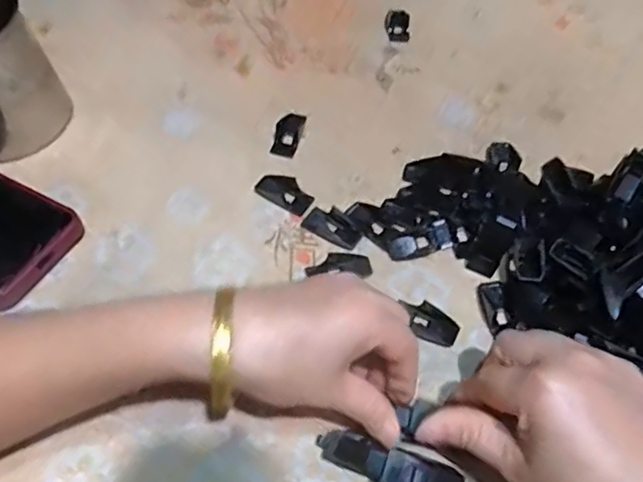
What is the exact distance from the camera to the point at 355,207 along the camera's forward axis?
0.379 metres

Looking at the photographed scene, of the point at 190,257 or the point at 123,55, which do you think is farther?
the point at 123,55

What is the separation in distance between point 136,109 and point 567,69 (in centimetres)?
36.0

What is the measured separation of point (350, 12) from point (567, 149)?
241 millimetres

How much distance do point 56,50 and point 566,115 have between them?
1.413ft

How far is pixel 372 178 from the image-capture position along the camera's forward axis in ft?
1.305

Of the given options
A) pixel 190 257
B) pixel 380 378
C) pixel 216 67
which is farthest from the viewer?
pixel 216 67

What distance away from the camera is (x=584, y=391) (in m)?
0.221

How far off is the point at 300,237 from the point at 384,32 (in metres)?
0.230

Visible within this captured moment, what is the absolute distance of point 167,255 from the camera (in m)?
0.364

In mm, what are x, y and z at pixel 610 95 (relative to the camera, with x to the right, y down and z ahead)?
(236, -119, 433)

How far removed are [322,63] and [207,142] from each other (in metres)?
0.127

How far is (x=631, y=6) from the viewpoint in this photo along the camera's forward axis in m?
0.498

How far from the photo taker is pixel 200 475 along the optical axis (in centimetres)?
28.6

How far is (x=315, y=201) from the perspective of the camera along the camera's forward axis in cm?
38.6

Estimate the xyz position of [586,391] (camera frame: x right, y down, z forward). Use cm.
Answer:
(11.2, 6.4, 22.1)

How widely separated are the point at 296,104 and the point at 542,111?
0.199m

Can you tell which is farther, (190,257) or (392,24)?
(392,24)

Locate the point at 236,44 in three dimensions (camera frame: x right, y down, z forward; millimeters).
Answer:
(-76, -176, 494)

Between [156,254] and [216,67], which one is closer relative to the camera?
[156,254]

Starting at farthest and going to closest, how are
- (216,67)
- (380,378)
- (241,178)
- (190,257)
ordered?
1. (216,67)
2. (241,178)
3. (190,257)
4. (380,378)

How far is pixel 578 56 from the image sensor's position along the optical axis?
0.462 meters

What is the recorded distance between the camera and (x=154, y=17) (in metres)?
0.519
